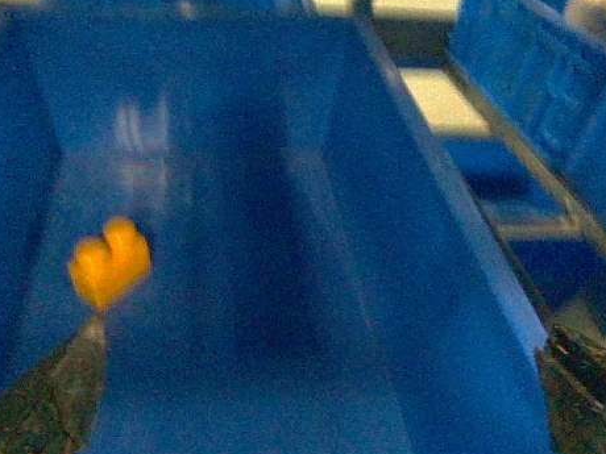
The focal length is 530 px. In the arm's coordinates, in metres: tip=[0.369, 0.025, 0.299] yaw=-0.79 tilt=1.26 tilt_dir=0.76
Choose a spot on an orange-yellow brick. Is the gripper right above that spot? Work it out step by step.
Orange-yellow brick: pixel (111, 262)
Going straight down, the gripper lands: below the image
Offset right in the image ~ -0.138 m
Offset up in the image ~ 0.252 m
Image right, in the arm's axes = (cos(yaw), sin(yaw)) = (cos(-0.79), sin(-0.79)) = (0.704, -0.710)
Image up, in the arm's axes = (-sin(yaw), cos(yaw)) = (0.710, 0.704)
Move = offset right * image right + offset up * image up = -0.138 * (0.704, -0.710) + 0.252 * (0.710, 0.704) = (0.082, 0.275) m
Target = tip + move = (0.369, 0.025) + (0.082, 0.275) = (0.451, 0.300) m
Length of the move = sqrt(0.082**2 + 0.275**2) = 0.287 m
Lined up (within 0.02 m)? 0.287 >= 0.02, so no
